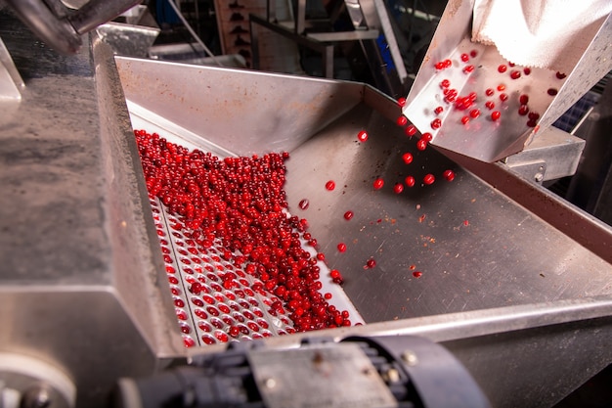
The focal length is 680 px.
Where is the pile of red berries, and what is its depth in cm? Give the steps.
Location: (242, 222)
Edge pixels: (137, 130), (350, 324)
Apparent size = sqrt((350 - 137)**2 + (324 - 130)**2) = 288 px
Real size ~ 40.0 cm
Distance from the camera = focal length * real size / apparent size = 680 * 40.0 / 288 = 94.4 cm
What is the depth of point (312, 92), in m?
1.066
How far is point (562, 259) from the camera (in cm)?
73.4
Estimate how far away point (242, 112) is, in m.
1.074
